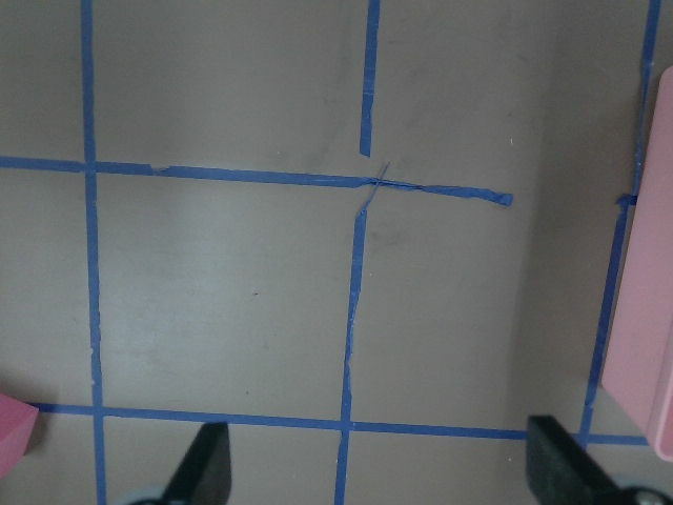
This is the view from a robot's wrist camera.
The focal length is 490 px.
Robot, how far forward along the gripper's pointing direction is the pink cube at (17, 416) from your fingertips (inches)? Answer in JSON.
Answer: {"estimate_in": 10.8}
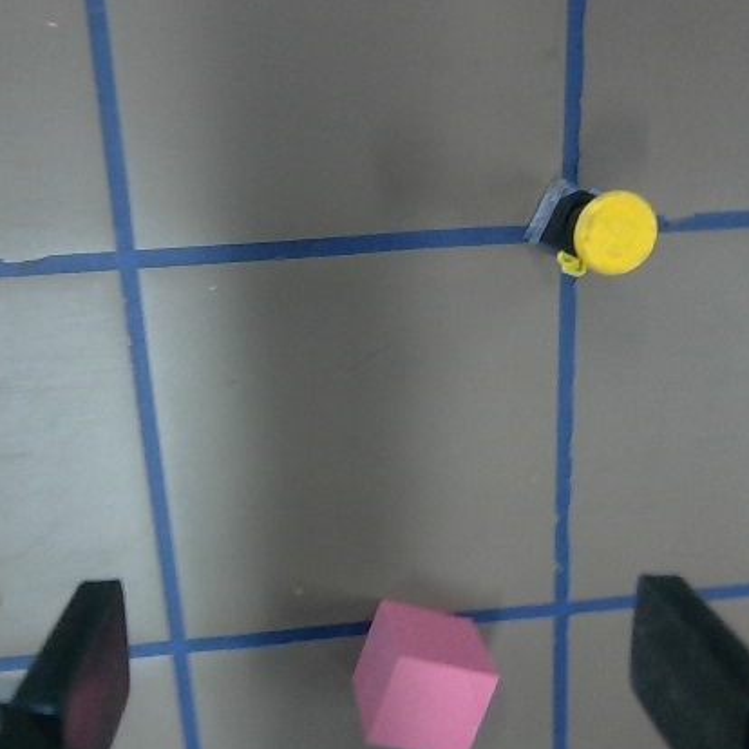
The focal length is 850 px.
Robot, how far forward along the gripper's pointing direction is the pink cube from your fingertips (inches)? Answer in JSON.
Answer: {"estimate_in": 10.8}
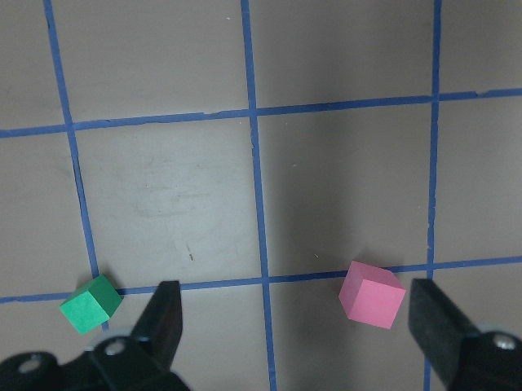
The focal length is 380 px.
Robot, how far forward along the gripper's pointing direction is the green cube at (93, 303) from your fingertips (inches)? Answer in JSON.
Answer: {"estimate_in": 11.9}
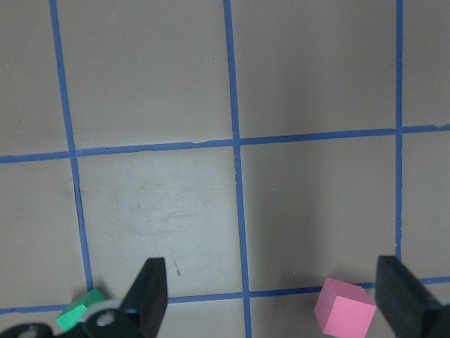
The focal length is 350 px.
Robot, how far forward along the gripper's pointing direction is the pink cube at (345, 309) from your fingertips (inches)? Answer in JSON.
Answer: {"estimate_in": 11.5}
